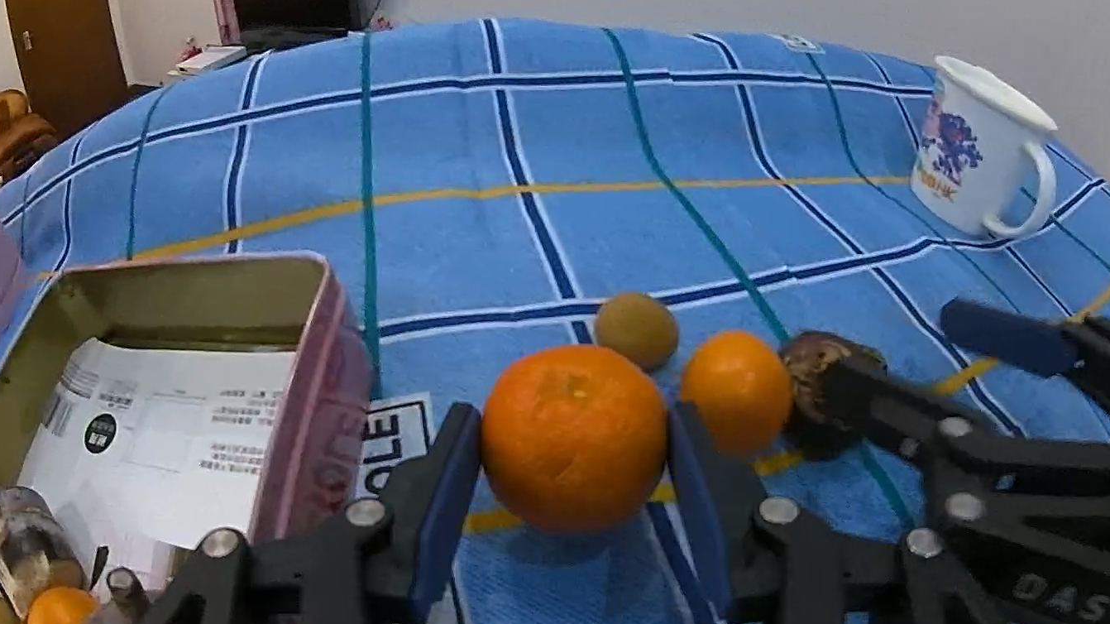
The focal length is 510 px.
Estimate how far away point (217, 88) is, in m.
0.244
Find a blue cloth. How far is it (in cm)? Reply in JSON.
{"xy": [520, 201], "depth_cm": 24.0}
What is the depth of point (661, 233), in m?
0.233
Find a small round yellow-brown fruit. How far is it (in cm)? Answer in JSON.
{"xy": [635, 324], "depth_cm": 16.7}
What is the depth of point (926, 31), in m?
0.841
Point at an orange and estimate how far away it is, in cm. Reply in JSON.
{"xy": [571, 421], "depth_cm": 10.5}
